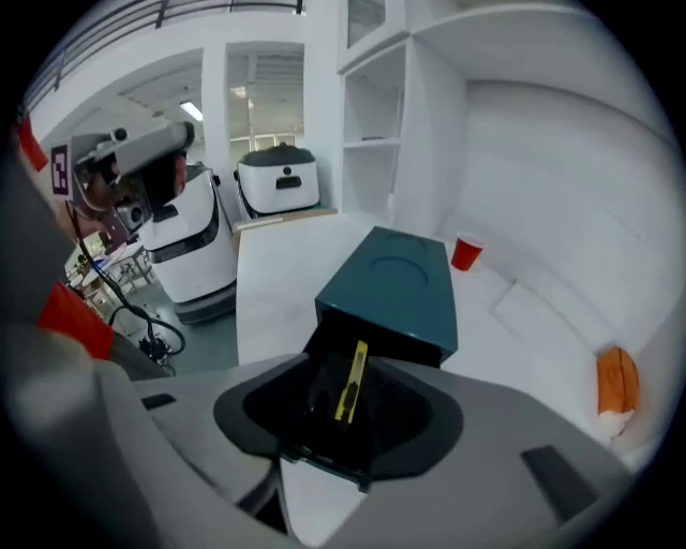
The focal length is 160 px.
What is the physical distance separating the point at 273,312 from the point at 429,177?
1.416 ft

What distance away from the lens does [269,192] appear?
2.803 feet

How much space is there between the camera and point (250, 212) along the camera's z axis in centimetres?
95.7

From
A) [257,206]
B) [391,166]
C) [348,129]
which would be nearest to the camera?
[348,129]

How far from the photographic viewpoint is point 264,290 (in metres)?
0.267

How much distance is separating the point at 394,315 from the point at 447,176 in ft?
1.384

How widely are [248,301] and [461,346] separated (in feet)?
1.088

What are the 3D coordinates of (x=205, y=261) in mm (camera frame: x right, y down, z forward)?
(-939, -84, 887)

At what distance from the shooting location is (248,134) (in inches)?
135.90

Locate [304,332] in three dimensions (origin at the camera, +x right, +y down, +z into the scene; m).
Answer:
(-0.054, 0.079, 0.204)

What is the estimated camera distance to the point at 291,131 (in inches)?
154.29

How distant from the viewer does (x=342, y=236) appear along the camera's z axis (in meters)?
0.435

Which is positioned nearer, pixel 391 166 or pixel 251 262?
pixel 251 262

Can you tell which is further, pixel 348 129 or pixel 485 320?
pixel 348 129

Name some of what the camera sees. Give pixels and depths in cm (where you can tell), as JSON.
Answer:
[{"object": "yellow utility knife", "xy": [351, 382]}, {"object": "box", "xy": [394, 284], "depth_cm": 18.7}]

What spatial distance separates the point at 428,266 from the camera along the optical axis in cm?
22.0

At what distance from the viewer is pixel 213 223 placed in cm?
90.9

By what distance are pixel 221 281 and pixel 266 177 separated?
77.3 centimetres
